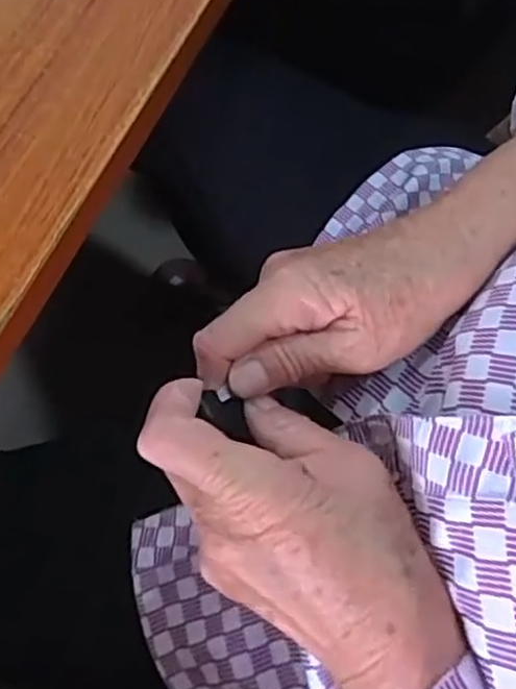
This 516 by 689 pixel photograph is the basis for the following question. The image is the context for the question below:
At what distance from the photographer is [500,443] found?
0.255 m

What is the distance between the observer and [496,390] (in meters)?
0.263

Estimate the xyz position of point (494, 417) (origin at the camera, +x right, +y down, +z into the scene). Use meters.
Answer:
(0.081, 0.022, 0.256)

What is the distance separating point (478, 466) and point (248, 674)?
0.193 m

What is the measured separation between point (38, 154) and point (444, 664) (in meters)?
0.293

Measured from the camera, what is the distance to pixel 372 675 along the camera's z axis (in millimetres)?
261

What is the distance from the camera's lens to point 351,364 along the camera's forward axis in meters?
0.292

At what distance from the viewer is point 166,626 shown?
404 mm

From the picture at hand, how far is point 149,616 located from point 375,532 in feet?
0.626

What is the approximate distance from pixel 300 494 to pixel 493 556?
6.5cm

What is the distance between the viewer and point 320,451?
11.25 inches

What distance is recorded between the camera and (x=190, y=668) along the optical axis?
0.398 meters

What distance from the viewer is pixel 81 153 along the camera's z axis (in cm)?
36.2

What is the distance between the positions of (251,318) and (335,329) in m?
0.035

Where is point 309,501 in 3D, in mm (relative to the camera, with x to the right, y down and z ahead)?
(17, 52, 260)

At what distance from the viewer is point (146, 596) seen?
410 mm

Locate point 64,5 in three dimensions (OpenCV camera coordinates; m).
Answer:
(-0.118, -0.205, 0.385)
